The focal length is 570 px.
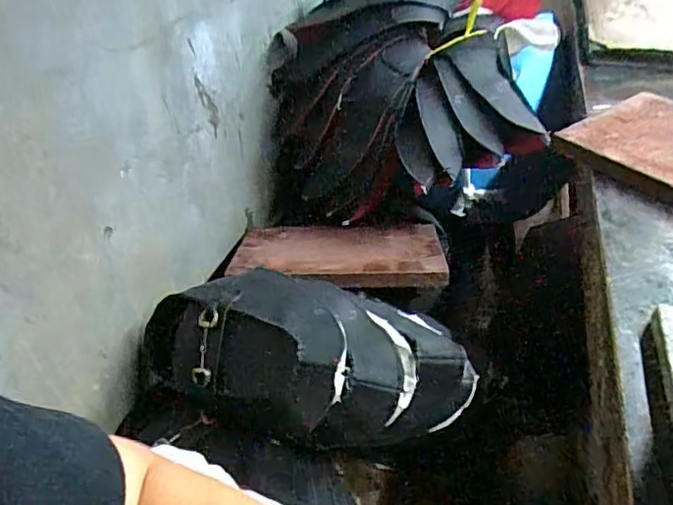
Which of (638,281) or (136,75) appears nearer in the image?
(638,281)

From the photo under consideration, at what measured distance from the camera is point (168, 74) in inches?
25.27

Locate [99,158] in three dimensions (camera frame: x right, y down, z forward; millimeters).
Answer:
(-230, -91, 553)

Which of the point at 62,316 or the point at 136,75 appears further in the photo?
the point at 136,75

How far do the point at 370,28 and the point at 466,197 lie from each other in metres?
0.302

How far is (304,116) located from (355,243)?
230 millimetres

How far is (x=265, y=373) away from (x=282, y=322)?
0.158ft

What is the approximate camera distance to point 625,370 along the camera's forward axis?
42.2 cm

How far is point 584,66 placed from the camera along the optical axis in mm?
868

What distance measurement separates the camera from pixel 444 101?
747 mm

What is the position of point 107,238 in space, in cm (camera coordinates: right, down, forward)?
(-23.2, -1.4, 57.6)

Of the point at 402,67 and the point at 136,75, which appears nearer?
the point at 136,75

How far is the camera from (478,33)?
0.818m

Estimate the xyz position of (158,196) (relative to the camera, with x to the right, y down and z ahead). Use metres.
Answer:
(-0.205, -0.064, 0.655)

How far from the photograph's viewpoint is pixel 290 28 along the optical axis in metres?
0.881

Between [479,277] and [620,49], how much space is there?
1.358 feet

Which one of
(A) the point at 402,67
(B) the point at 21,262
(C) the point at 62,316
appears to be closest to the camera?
(B) the point at 21,262

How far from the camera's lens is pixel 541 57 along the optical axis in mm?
874

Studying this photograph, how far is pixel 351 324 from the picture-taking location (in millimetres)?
547

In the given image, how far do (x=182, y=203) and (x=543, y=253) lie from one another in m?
0.576

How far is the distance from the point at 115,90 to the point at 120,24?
6.4cm

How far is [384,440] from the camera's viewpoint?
22.74 inches

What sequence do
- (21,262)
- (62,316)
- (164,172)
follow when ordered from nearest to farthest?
1. (21,262)
2. (62,316)
3. (164,172)
